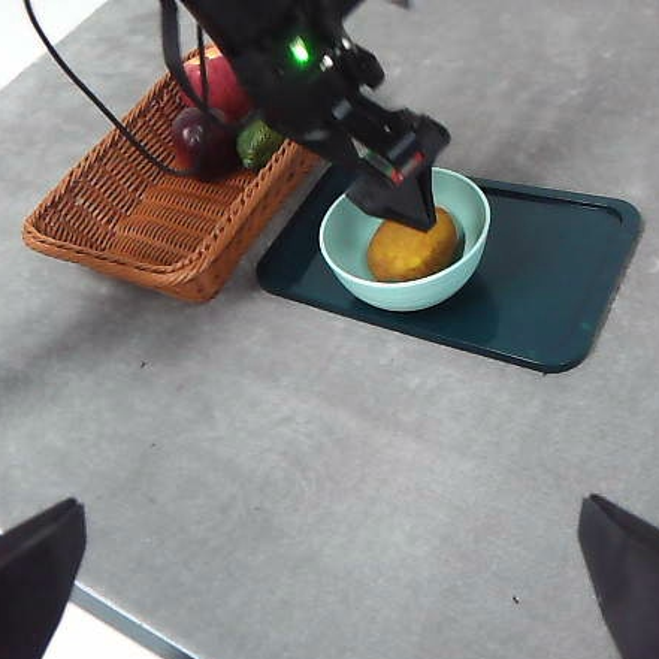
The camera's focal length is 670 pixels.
how wide the red fruit at column 205, row 150 is? In cm, please. 6.3
Which is closer to the camera if you compare the mint-teal bowl at column 347, row 230 and the red fruit at column 205, row 150? mint-teal bowl
How far away from the viewer does the green fruit at column 257, row 141 sit? In cm, please. 57.9
